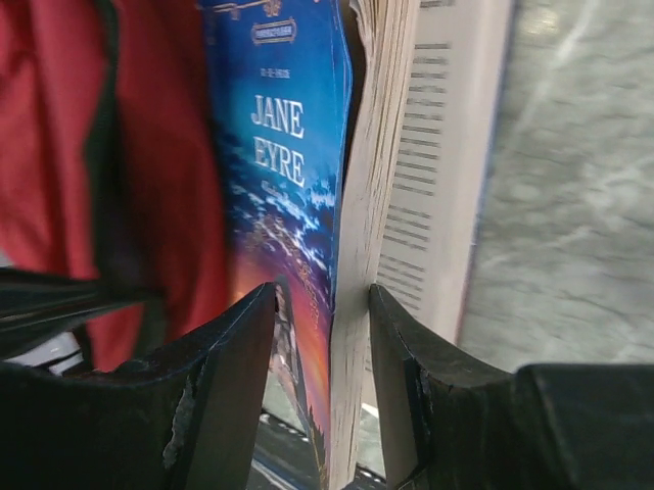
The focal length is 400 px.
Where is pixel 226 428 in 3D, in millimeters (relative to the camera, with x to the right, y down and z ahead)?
(-24, 40, 87)

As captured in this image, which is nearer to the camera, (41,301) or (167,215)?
(41,301)

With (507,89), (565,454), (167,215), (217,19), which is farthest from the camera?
(167,215)

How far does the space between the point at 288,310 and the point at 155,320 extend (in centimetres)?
11.0

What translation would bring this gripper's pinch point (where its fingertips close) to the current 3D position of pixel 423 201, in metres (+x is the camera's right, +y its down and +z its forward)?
(0.047, -0.038, 0.039)

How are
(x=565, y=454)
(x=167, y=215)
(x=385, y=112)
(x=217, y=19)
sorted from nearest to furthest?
(x=565, y=454) < (x=385, y=112) < (x=217, y=19) < (x=167, y=215)

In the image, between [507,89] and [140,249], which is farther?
[140,249]

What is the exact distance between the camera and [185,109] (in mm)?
203

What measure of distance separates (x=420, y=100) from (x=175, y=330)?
19.7 cm

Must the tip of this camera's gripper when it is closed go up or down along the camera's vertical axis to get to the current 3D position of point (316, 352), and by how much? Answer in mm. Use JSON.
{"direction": "down", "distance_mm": 27}

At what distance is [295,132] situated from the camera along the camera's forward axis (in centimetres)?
15.4

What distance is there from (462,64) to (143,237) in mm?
197

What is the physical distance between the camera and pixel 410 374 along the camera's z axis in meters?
0.071

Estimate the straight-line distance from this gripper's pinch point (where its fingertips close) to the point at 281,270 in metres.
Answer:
0.046

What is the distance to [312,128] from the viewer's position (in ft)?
0.476

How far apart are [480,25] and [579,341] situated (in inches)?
5.23

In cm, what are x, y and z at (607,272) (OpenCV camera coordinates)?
(10.3, 1.1, 15.1)

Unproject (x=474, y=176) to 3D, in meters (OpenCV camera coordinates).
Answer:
(0.059, -0.028, 0.170)

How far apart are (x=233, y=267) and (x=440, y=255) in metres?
0.121

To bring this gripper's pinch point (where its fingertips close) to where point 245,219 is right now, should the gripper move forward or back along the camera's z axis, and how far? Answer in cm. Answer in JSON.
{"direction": "forward", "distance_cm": 6.1}

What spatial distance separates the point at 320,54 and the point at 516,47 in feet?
0.240

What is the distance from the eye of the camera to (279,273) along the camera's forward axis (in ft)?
0.629

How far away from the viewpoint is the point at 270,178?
0.588 ft

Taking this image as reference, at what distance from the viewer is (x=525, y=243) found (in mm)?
166

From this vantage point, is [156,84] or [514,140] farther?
[156,84]

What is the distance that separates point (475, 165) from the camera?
6.62 inches

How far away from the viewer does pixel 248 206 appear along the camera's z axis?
0.204 m
